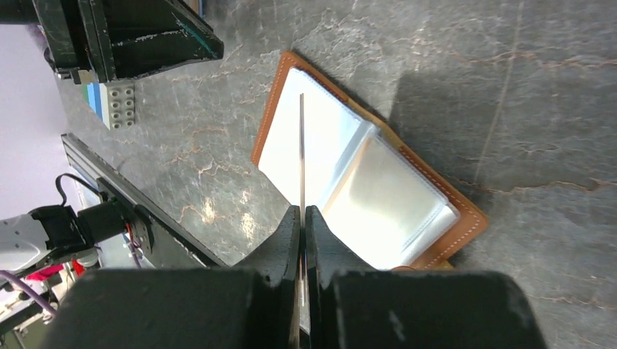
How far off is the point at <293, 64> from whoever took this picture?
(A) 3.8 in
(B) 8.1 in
(B)
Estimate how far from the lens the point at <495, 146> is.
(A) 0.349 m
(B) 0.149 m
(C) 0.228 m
(B)
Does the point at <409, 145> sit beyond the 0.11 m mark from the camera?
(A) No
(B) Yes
(B)
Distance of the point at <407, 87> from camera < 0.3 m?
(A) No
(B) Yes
(B)
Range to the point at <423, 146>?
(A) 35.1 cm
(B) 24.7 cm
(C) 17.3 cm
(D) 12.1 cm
(C)
